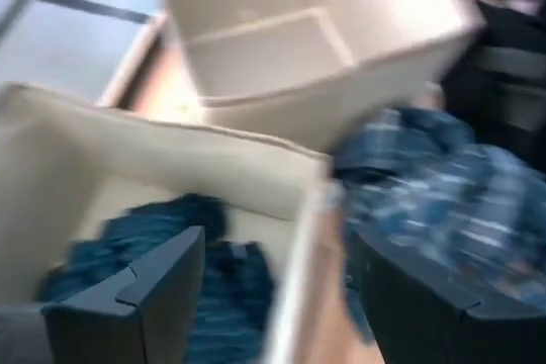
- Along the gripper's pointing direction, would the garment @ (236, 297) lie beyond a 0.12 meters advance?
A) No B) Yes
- B
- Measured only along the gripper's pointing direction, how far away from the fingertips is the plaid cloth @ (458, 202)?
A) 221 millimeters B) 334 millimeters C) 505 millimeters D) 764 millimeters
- A
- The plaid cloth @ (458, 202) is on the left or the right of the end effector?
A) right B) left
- A
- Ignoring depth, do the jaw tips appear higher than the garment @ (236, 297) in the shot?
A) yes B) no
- A
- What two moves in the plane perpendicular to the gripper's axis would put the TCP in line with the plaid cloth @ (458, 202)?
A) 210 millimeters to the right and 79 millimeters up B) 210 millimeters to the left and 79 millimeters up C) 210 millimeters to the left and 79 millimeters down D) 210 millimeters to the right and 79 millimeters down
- D
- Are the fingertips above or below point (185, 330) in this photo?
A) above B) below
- A
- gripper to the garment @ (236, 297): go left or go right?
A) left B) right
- A
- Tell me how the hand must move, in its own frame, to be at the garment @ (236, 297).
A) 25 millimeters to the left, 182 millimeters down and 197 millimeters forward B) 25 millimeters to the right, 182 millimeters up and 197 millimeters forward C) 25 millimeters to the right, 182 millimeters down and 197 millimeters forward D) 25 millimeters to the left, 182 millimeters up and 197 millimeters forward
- A
